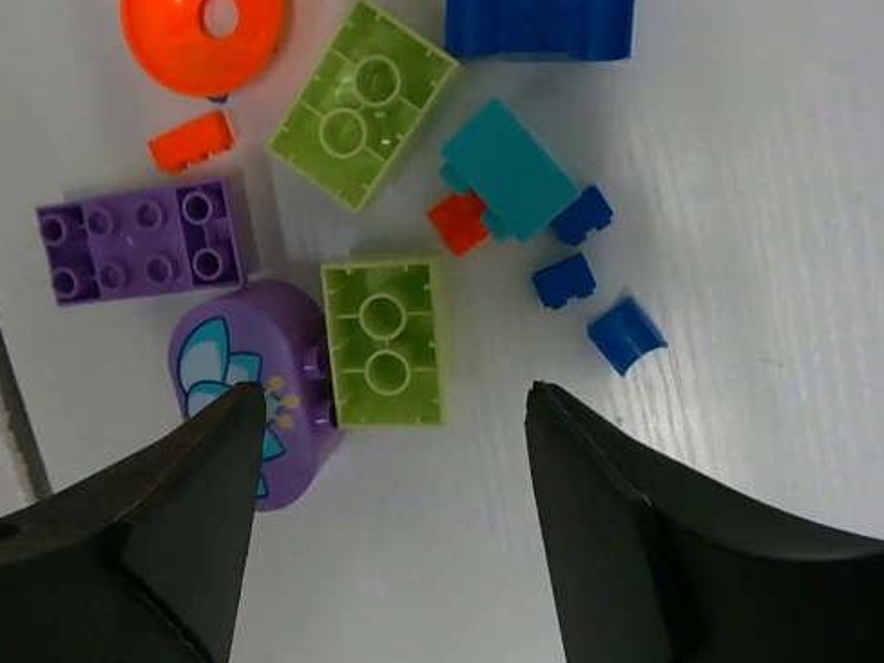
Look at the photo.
Prompt: Please, the length of the studded lime green brick at <383, 310>?
A. 3 cm B. 6 cm C. 5 cm
Response: C

Prompt: More than 6.1 cm wide: is that true of the studded lime green brick at <383, 310>?
A. No B. Yes
Response: A

Prompt: What's the minimum gripper opening that fits around the purple studded brick at <153, 241>?
A. 3 cm B. 2 cm C. 1 cm
Response: A

